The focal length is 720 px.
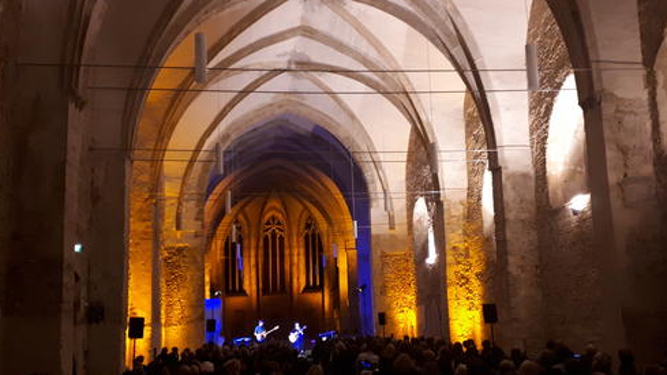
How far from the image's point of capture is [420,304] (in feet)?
75.4

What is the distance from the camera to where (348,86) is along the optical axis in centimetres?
2319

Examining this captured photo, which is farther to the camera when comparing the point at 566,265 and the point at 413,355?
the point at 566,265

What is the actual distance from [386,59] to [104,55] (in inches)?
302

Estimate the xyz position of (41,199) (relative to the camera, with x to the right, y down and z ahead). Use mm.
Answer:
(-3938, 166, 9615)

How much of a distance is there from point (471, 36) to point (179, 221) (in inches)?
477

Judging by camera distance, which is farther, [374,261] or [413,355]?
[374,261]

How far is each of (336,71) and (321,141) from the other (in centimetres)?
870

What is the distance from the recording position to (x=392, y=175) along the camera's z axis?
2497 cm

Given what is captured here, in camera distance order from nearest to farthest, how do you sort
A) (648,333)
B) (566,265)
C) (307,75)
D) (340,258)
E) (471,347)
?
(648,333), (471,347), (566,265), (307,75), (340,258)

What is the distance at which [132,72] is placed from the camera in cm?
1426

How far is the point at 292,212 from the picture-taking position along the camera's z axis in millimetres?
42424

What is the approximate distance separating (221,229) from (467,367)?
3279cm

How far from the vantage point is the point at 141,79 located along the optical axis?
14.2 metres

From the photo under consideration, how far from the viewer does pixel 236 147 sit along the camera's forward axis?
29.1m

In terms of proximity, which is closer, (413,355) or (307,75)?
(413,355)

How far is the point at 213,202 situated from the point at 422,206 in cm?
1174

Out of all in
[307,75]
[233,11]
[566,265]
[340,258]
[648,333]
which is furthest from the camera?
[340,258]

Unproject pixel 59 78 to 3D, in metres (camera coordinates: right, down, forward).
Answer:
(-3.80, -1.51, 9.90)

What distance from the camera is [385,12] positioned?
17479mm

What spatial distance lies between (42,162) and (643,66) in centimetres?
851

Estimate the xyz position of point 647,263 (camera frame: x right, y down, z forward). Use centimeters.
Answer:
(428, 104, 981)

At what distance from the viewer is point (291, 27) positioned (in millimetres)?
19780
